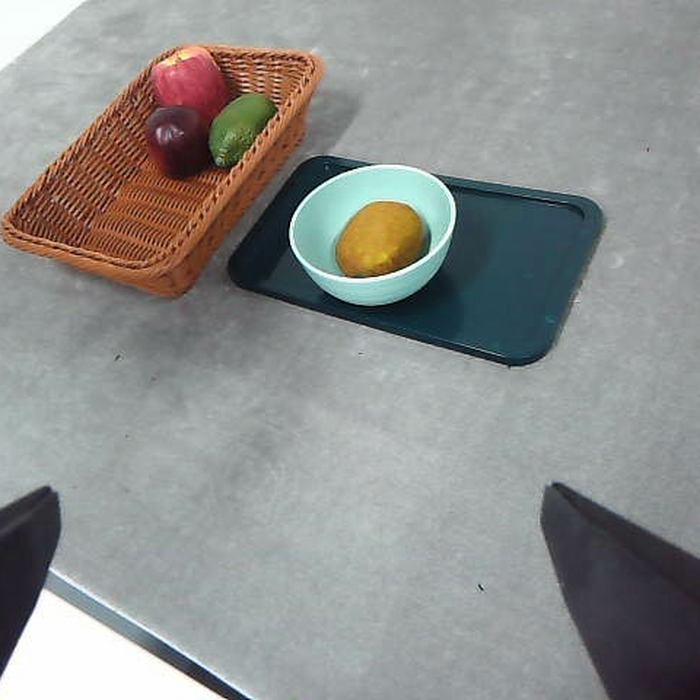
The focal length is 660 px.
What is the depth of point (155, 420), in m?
0.482
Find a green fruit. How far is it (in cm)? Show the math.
Position in the image: (241, 130)
Edge pixels: (213, 159), (262, 94)
Size in the image = √((262 - 213)² + (159 - 94)²) = 81 px
Actual size ≈ 7.4 cm
Distance = focal length × actual size / size in the image = 660 × 7.4 / 81 = 60.3 cm
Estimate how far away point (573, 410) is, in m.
0.414
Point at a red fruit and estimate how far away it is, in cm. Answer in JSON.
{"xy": [188, 76], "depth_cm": 61.8}
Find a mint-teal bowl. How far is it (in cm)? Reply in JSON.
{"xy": [311, 225], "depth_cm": 50.6}
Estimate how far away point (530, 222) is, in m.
0.512
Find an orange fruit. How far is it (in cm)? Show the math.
Position in the image: (379, 238)
Edge pixels: (337, 239), (425, 239)
Size in the image = 425 - 337 = 88 px
Actual size ≈ 6.5 cm
Distance = focal length × actual size / size in the image = 660 × 6.5 / 88 = 48.8 cm
